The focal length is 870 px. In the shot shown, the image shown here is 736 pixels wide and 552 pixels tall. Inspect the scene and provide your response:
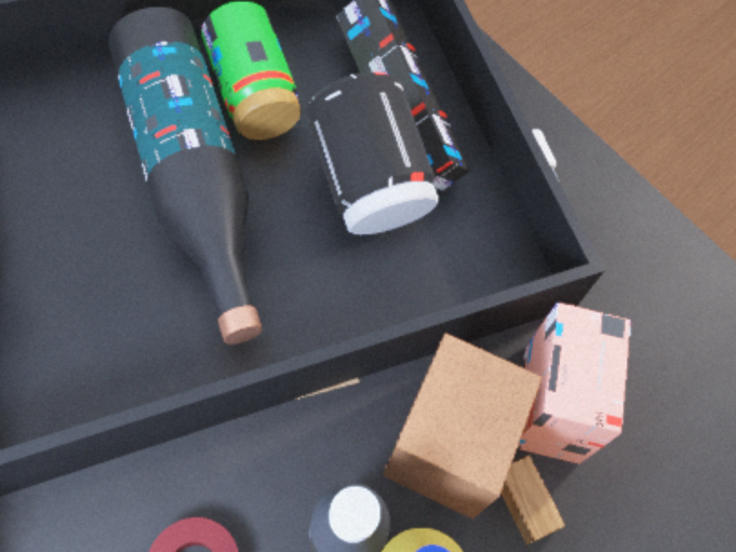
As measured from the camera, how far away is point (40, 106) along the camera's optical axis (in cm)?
78.1

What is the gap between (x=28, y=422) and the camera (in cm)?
66.8

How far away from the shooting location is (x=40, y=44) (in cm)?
79.5

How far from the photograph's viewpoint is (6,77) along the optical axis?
790mm

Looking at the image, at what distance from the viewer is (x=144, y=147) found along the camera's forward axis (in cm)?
70.7

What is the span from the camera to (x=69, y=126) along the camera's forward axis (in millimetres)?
775

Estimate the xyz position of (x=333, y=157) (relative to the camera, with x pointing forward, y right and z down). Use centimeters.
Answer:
(68.9, -2.8, -9.6)

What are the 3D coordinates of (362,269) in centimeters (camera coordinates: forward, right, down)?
(74.2, -0.5, -0.6)

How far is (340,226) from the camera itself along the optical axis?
0.757 meters

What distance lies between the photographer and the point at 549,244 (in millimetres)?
741

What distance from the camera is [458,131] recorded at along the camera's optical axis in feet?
2.650
